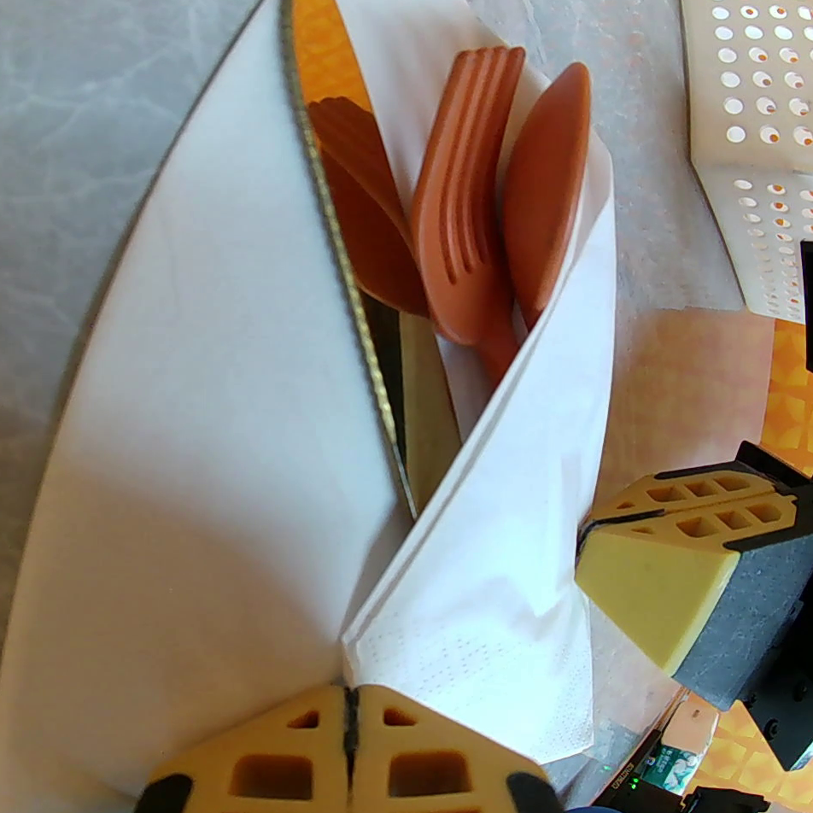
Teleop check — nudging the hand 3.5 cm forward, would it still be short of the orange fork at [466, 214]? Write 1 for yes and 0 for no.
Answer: 0
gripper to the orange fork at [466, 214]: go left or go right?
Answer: Right
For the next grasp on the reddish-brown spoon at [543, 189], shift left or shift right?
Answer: Right
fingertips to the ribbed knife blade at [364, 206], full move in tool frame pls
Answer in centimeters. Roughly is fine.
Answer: Right: 1 cm, then up: 7 cm, then forward: 2 cm
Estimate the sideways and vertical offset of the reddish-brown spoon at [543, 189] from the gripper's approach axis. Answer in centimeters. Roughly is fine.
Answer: Right: 4 cm, then up: 8 cm
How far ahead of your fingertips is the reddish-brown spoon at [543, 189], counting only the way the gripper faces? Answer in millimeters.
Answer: 22 mm
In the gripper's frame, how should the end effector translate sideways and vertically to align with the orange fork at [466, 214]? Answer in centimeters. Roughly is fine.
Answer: Right: 3 cm, then up: 7 cm
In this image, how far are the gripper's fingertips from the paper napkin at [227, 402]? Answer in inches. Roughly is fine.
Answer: 2 in
